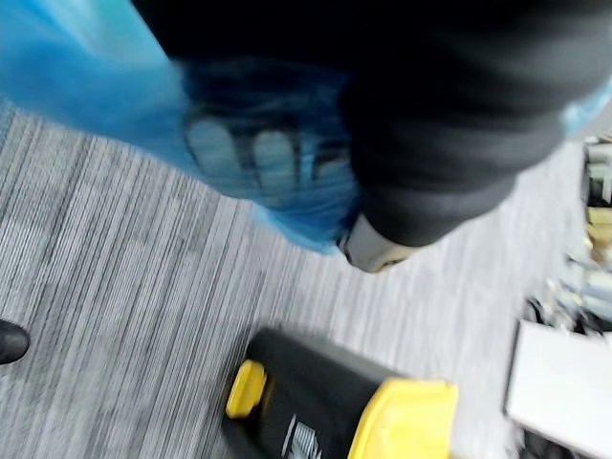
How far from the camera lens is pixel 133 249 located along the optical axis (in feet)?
1.836

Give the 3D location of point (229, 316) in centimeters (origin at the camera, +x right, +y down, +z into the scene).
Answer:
(-21.3, 19.5, 71.0)

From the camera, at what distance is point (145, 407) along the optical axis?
610 millimetres

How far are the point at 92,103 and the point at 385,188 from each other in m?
0.089

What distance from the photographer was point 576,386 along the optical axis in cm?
214.0

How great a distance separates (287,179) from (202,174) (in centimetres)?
3.0

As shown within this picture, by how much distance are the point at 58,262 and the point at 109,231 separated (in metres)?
0.089

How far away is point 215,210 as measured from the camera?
661 millimetres

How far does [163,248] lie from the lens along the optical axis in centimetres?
59.6

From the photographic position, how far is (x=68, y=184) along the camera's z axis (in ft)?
1.586

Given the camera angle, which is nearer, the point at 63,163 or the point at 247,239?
the point at 63,163

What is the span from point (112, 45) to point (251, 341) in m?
0.766

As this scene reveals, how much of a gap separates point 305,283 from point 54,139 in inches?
25.22

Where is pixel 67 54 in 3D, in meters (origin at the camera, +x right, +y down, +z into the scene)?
(-0.064, -0.047, 0.073)

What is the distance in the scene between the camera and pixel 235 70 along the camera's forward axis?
66 millimetres

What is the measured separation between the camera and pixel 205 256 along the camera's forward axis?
656mm

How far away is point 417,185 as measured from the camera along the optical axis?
0.061 meters

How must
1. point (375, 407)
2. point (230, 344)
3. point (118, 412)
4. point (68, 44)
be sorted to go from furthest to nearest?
point (230, 344), point (118, 412), point (375, 407), point (68, 44)

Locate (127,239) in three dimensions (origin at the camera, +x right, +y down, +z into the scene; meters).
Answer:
(-0.359, 0.003, 0.551)

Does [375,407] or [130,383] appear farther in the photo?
[130,383]

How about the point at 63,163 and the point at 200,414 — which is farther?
the point at 200,414

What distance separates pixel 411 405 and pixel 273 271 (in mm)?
451

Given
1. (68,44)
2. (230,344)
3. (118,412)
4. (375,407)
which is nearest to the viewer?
(68,44)
